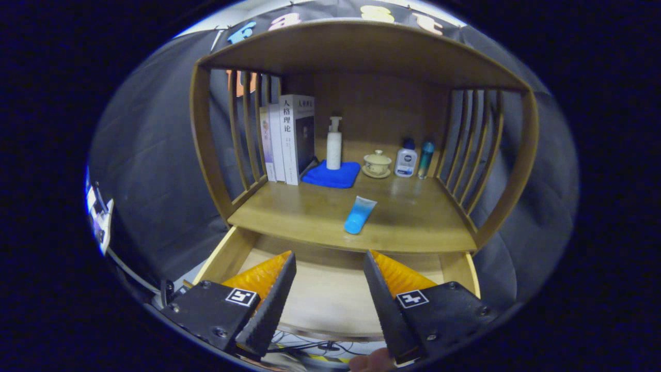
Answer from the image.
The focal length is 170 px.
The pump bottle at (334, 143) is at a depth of 47 cm.
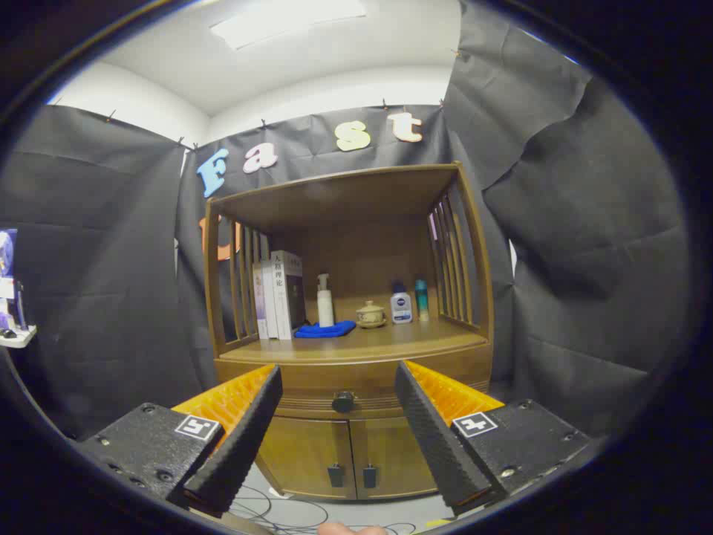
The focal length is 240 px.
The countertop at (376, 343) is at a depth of 50 cm.
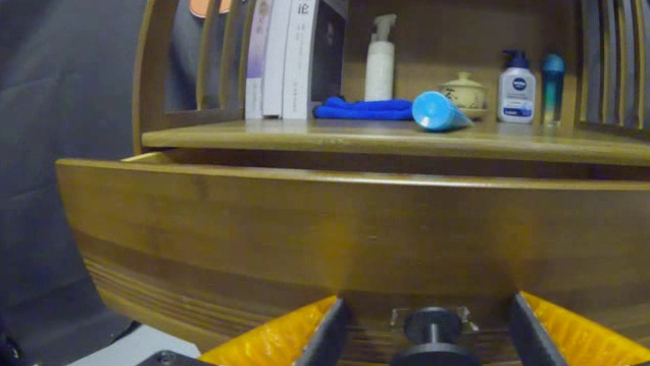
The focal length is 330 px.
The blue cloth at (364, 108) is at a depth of 41 cm.
